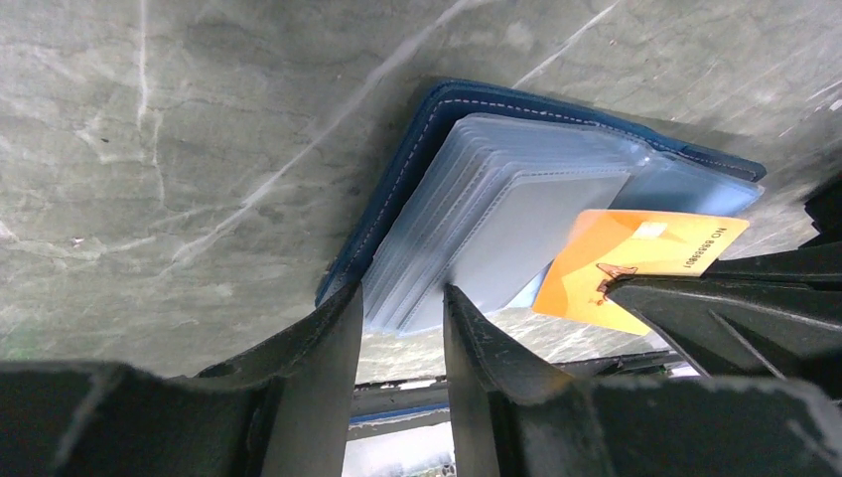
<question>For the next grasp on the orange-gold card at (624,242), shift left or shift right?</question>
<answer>From what I can see, right.</answer>
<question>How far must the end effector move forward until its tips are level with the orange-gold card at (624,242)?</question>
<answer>About 1.8cm, forward only.</answer>
